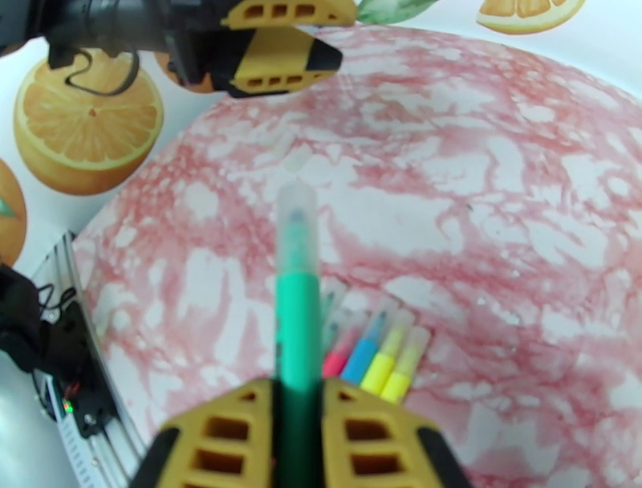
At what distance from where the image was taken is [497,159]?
0.922ft

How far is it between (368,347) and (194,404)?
15.4 cm

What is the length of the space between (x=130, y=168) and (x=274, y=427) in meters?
0.622

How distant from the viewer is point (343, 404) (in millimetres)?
71

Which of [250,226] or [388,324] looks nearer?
[388,324]

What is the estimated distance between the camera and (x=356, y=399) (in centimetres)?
7.4

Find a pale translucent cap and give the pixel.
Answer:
(297, 211)

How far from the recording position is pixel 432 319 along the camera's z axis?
0.223 meters

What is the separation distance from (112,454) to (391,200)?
374 mm

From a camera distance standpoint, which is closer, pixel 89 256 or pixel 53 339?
pixel 53 339

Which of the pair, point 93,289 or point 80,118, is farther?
point 80,118

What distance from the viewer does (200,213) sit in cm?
38.5

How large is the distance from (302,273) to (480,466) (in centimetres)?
18.7

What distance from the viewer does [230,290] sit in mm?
303

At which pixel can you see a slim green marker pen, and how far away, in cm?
[297,321], 8.9 cm

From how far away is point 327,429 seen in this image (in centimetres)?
6.3

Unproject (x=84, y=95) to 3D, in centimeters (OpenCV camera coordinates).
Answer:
(-40.6, -25.4, 47.9)

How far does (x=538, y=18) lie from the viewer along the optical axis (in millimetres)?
329

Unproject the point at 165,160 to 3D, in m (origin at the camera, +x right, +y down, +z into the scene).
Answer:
(-0.222, -0.114, 0.500)
